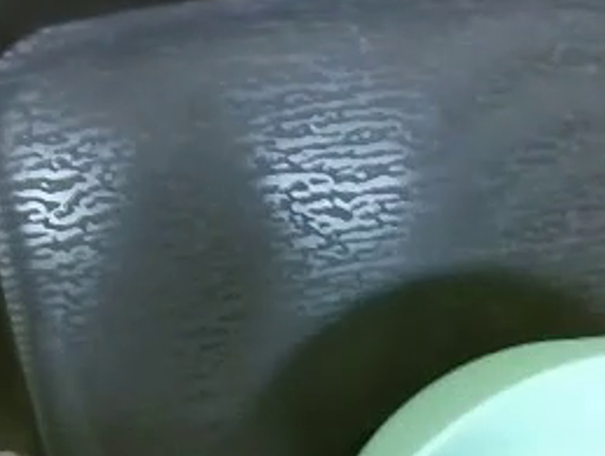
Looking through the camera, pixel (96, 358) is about 17.7cm away.
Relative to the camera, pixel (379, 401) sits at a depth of 19.1cm.
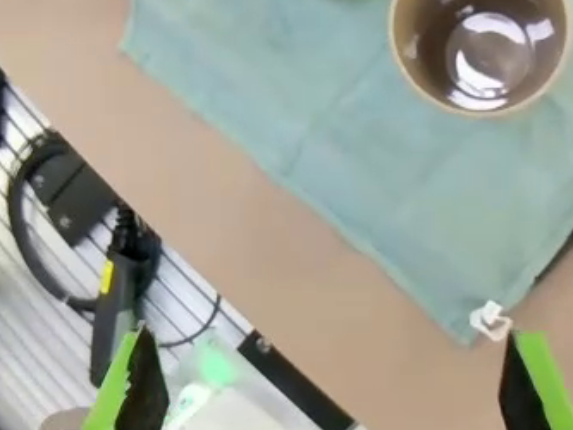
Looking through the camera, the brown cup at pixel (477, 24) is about 40.3cm away.
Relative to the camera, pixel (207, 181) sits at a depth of 51.4cm.
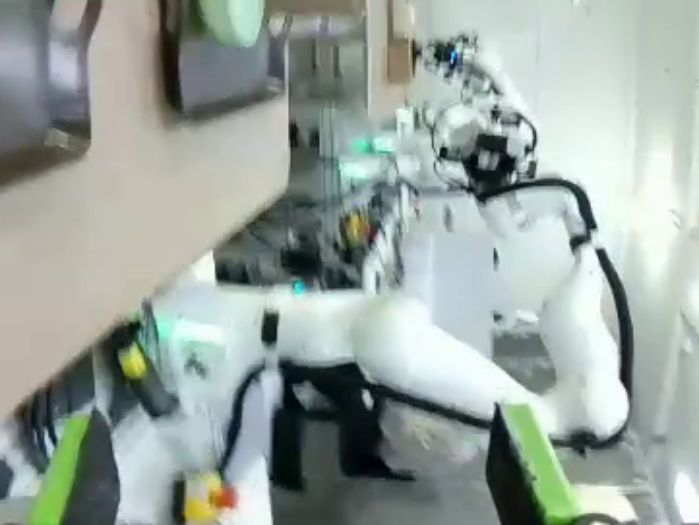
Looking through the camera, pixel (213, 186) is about 83.8cm away.
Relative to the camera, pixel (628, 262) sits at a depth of 505.5cm.
